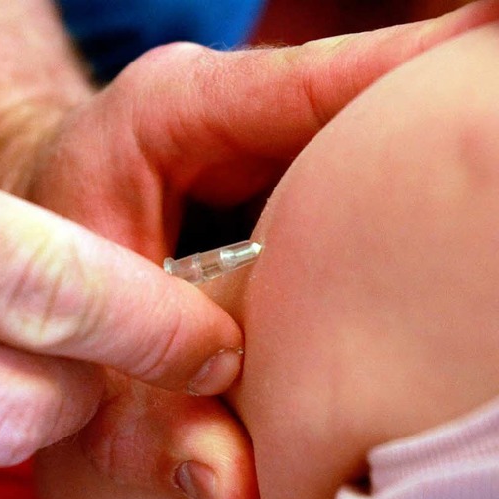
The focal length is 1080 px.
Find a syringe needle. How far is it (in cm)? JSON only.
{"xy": [212, 262], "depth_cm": 23.7}
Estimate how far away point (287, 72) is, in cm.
25.4
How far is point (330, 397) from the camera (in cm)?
20.6
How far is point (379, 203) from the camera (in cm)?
19.7
